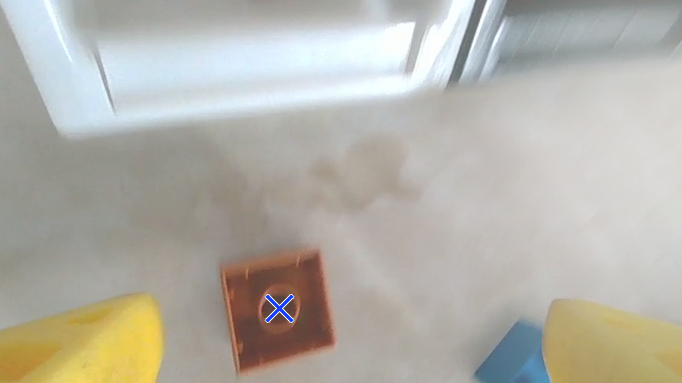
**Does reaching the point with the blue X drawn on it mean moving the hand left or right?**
Relative to my fingers, the point with the blue X drawn on it is on my left.

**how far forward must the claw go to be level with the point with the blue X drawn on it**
The axial distance from the jaws to the point with the blue X drawn on it is 42 mm.

